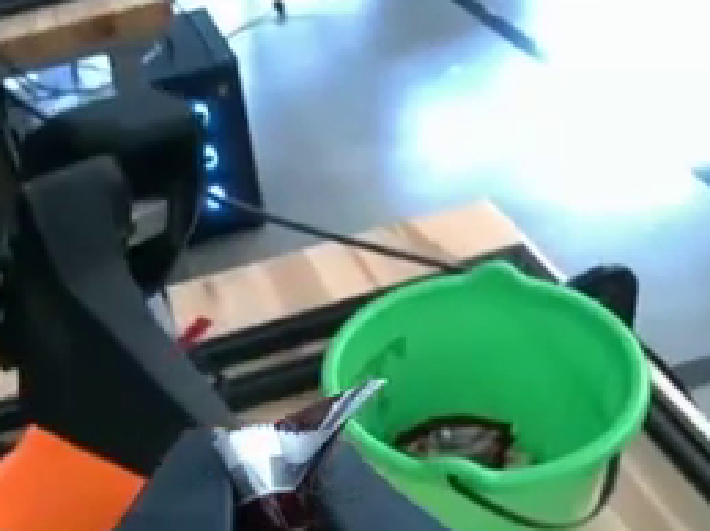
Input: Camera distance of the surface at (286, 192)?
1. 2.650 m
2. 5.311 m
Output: 1
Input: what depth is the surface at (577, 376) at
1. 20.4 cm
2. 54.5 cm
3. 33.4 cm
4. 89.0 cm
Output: 2
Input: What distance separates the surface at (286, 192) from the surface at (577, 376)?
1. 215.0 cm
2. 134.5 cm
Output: 1
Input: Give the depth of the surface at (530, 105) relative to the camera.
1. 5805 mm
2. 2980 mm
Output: 2
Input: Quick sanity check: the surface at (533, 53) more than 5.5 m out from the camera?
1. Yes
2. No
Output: 2
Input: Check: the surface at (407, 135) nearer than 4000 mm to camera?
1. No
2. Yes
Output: 2
